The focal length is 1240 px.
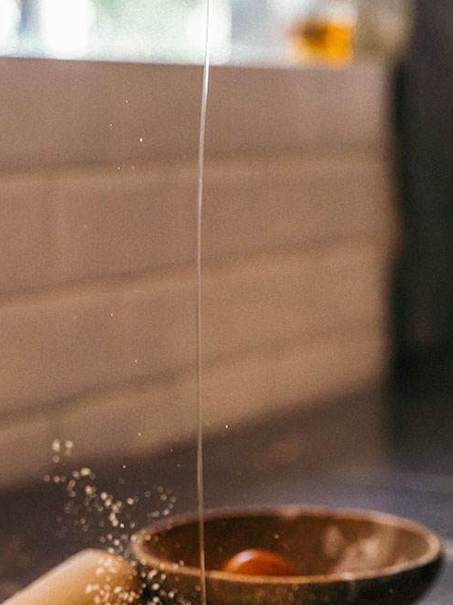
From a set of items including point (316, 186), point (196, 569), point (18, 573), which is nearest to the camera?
point (196, 569)

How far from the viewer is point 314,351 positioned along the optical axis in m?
1.79

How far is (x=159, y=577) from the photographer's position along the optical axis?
2.51ft

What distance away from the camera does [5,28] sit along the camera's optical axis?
1.45m

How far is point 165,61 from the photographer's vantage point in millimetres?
1432

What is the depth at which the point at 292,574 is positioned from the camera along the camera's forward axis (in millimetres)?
787

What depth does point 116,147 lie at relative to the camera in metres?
1.38

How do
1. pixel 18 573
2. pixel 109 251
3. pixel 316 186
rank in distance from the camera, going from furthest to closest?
pixel 316 186
pixel 109 251
pixel 18 573

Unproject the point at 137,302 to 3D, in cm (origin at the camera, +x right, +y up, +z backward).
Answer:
(-10, 0, -144)

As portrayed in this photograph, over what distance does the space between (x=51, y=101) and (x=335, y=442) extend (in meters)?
0.51

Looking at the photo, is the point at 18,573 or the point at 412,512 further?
the point at 412,512

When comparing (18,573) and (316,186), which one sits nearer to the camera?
(18,573)

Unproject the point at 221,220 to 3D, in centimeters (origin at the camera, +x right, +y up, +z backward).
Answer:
(-1, 10, -159)

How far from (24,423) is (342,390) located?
670 mm

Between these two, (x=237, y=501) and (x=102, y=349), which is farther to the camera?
(x=102, y=349)

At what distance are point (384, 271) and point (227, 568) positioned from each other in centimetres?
122

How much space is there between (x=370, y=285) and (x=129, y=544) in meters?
1.17

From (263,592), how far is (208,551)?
13 cm

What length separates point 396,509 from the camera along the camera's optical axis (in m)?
1.16

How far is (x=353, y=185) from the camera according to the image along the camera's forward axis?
188 cm

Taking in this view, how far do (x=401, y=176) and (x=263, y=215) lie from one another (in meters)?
0.40

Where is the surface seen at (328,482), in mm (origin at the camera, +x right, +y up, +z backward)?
(106, -186, -1271)

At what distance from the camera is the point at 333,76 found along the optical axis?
1.81m
